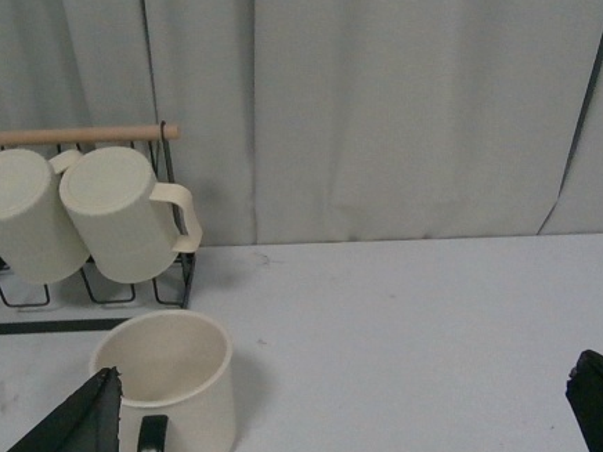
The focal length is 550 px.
Prompt: What depth would a depth sensor at the camera report for point (91, 57)?
1) 219 centimetres
2) 104 centimetres
3) 50 centimetres
4) 459 centimetres
Response: 3

Prompt: Now find how far point (581, 369) is from point (91, 57).
1) 23 centimetres
2) 50 centimetres
Response: 2

Prompt: What's the as-the-crow-flies distance from point (465, 325) to point (162, 109)?
1) 8 centimetres
2) 73 centimetres
3) 17 centimetres
4) 35 centimetres
Response: 4

